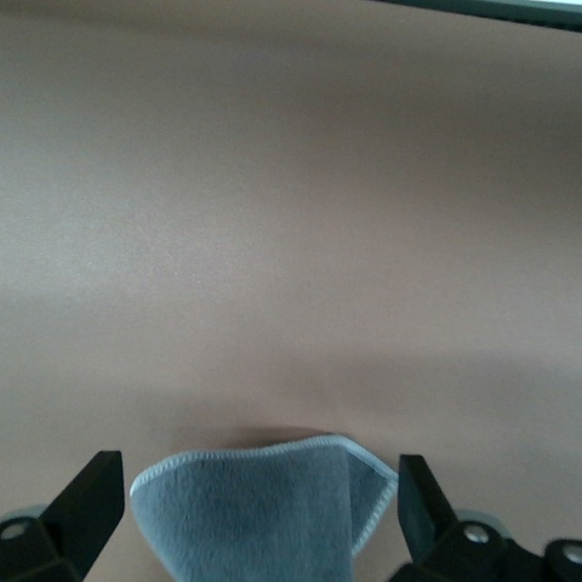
Cam-frame TCP up/down to face the towel near column 257, row 509 = down
TCP to the towel near column 257, row 509 along tool axis = 0.04 m
